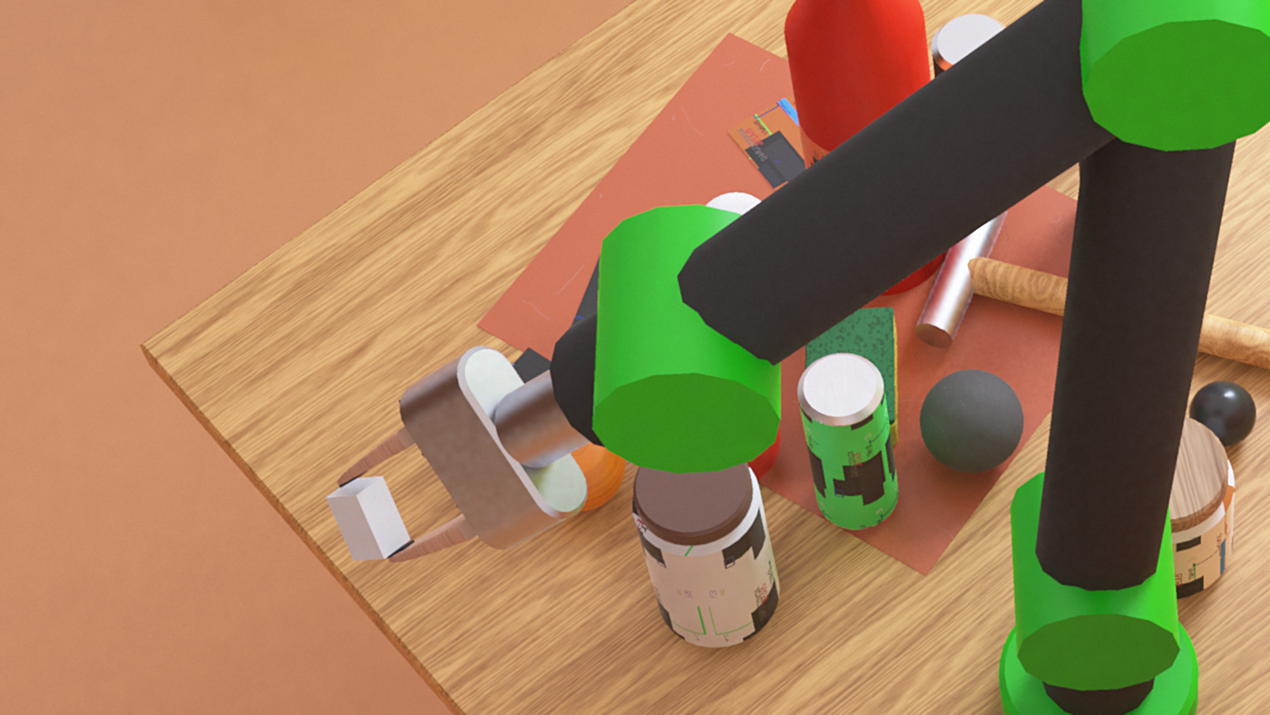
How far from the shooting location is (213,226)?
10.819 ft

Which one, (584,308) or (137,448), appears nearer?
(584,308)

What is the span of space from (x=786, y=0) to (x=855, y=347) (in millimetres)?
333

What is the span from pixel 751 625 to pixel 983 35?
1.378 feet

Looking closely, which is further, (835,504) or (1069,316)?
(835,504)

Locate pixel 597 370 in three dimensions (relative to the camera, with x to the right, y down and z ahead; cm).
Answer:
(-1.8, 0.6, 155.1)

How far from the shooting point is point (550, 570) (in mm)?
2066

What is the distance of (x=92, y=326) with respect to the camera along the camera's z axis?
324.8 centimetres

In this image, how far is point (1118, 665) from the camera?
1.822 meters

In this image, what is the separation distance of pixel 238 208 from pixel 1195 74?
2040mm

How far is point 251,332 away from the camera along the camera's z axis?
2.207 m

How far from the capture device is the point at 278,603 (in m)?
3.032

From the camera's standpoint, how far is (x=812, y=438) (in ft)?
6.468

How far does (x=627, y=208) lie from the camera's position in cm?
221.9

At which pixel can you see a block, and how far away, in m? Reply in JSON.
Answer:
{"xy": [368, 518], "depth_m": 1.787}

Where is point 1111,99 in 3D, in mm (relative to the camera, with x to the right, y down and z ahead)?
(209, -113, 1391)

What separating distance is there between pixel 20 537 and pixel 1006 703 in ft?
4.747

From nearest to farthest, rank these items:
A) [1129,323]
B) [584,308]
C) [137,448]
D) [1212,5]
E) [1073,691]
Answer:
[1212,5]
[1129,323]
[1073,691]
[584,308]
[137,448]

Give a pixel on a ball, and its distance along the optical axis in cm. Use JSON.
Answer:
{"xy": [1225, 411], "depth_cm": 201.3}
